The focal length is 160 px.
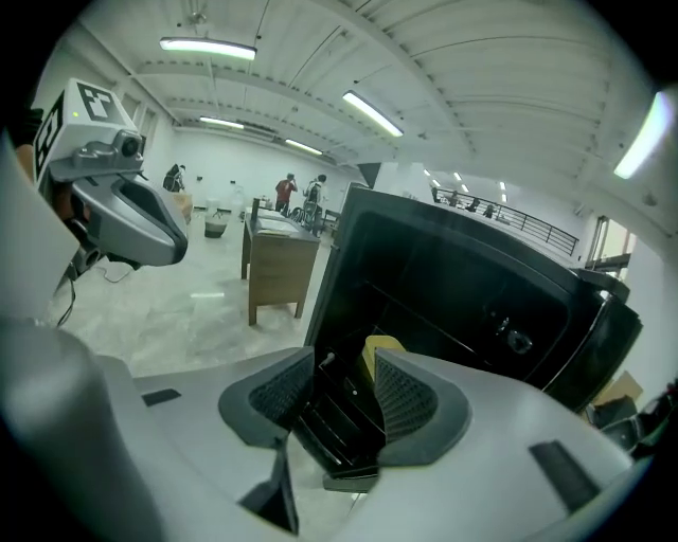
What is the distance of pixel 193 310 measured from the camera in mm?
1035

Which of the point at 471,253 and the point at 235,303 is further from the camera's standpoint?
the point at 235,303

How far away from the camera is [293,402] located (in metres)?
0.089

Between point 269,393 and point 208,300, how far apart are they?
5.408 ft

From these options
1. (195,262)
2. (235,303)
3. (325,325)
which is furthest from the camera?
(195,262)

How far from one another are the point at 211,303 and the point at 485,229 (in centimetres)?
172.2

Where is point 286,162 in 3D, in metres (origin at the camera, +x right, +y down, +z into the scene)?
(-1.767, -3.526, 4.493)

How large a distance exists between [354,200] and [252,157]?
5821mm

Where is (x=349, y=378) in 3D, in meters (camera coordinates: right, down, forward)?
(0.022, 0.297, 0.392)

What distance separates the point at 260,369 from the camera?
72 mm

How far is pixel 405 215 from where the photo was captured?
0.205 metres

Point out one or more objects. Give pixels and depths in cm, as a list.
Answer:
- brown wooden desk [278, 274]: 108.6 cm

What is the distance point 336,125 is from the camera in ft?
9.234

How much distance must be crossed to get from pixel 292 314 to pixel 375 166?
14.426 ft

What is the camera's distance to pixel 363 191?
24.4 cm

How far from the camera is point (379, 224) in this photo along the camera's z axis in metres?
0.265

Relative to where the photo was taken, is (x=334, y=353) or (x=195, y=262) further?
(x=195, y=262)

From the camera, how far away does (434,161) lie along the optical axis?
8.989 feet
